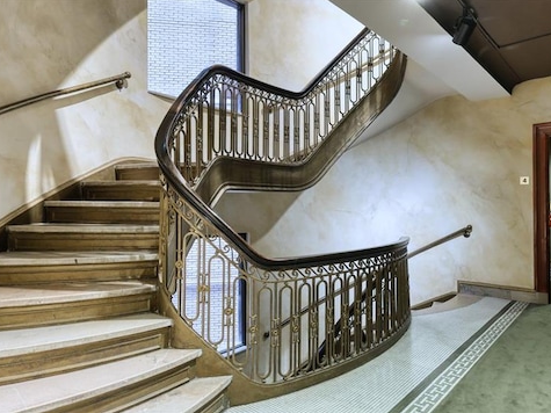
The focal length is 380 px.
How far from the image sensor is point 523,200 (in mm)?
4196

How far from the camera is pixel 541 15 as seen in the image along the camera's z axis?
8.85 ft

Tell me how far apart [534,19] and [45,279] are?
383cm

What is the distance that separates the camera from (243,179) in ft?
12.0

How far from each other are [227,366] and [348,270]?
104 cm

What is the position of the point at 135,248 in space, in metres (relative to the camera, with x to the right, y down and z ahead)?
(-0.95, 0.29, 2.65)

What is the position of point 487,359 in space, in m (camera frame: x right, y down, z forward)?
(1.58, 1.14, 2.69)

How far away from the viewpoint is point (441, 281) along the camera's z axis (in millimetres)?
4854

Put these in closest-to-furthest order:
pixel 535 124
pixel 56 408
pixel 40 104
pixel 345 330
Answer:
pixel 56 408 < pixel 345 330 < pixel 40 104 < pixel 535 124

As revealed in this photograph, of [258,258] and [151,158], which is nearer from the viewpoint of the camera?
[258,258]

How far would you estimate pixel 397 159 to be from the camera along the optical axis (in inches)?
206

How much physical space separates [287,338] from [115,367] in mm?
4065

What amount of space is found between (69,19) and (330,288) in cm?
330

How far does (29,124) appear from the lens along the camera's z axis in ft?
10.2

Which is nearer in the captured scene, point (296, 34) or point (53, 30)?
point (53, 30)

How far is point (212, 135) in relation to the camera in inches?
136

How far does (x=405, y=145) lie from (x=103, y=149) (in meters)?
3.75

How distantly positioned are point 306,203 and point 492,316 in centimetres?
287

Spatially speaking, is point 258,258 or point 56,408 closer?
point 56,408

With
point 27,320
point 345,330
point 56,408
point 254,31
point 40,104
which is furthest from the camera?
point 254,31

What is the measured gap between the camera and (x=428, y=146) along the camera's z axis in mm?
4926

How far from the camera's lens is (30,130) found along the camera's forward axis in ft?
10.2

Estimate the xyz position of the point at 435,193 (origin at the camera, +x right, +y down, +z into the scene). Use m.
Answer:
(2.16, -0.18, 4.90)
